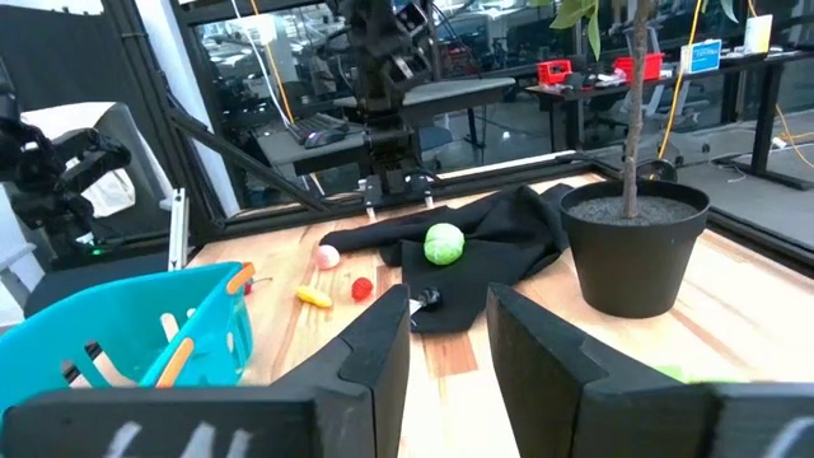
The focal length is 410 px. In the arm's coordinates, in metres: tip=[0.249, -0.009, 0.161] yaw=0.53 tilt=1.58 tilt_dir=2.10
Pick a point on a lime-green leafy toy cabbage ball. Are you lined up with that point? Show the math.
Lime-green leafy toy cabbage ball: pixel (445, 235)
Going straight down, the gripper lands: below the picture
Offset right in the picture ≈ 0.007 m
Offset up in the picture ≈ 0.377 m
Picture right, in the arm's axes = (cos(yaw), sin(yaw)) = (cos(0.53), sin(0.53)) = (0.863, 0.506)
Picture up, in the arm's axes = (-sin(yaw), cos(yaw)) = (-0.506, 0.863)
Move = offset right × picture right + offset up × picture up = 0.007 × (0.863, 0.506) + 0.377 × (-0.506, 0.863) = (-0.185, 0.329) m
Goal = tip + move = (0.249, -0.009) + (-0.185, 0.329) = (0.064, 0.320) m
Length of the move = √((-0.185)² + 0.329²) = 0.377 m
Lined up (within 0.02 m)? 0.377 ≥ 0.02, so no
